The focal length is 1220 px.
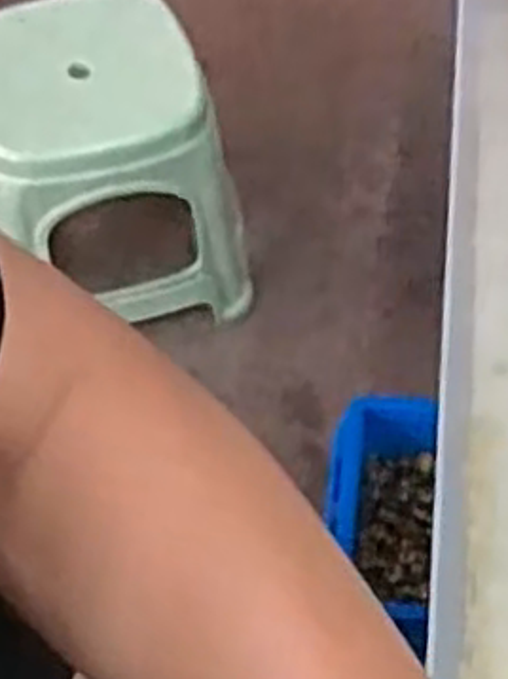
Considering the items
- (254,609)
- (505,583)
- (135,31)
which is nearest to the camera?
(254,609)

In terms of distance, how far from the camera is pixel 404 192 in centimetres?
172.1

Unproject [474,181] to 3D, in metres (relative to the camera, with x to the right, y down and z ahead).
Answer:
(0.102, -0.072, 0.567)

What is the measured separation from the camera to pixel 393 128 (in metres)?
1.777

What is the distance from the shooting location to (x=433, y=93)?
182.2 centimetres

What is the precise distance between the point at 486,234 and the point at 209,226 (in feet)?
2.530

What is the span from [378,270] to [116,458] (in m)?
1.337

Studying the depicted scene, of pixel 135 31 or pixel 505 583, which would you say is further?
pixel 135 31

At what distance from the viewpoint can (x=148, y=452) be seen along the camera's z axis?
0.331m

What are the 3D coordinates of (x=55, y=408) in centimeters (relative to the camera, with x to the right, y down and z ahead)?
(-5.3, 1.9, 32.8)

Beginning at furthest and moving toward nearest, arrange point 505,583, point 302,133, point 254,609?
point 302,133 → point 505,583 → point 254,609

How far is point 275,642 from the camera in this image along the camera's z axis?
30.9cm

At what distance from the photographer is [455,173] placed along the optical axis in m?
0.570

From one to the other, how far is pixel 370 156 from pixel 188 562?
1.484m

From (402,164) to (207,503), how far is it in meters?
1.455

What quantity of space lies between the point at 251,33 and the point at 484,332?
1515mm

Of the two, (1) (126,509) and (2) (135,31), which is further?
(2) (135,31)

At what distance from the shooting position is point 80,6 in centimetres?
135.7

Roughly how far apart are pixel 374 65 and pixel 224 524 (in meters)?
1.646

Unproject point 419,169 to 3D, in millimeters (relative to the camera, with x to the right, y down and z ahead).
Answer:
(233, -236, 1729)

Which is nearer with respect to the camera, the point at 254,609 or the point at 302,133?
the point at 254,609

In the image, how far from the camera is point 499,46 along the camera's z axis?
61.4cm

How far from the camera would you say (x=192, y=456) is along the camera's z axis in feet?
1.096
